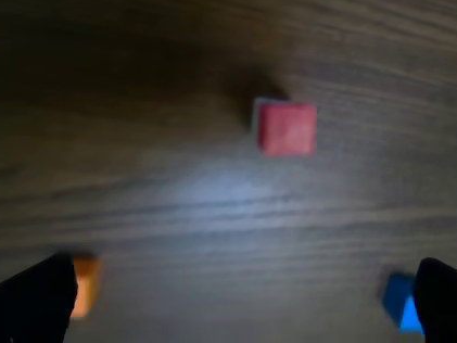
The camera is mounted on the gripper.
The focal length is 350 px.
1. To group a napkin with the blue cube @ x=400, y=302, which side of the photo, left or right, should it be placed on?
Right
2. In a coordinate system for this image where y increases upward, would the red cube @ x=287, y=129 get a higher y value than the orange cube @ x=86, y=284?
Yes
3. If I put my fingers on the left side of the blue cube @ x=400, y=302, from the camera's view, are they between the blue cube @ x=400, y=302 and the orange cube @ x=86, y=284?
Yes
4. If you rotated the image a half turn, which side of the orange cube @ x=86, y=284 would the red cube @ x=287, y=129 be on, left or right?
Left
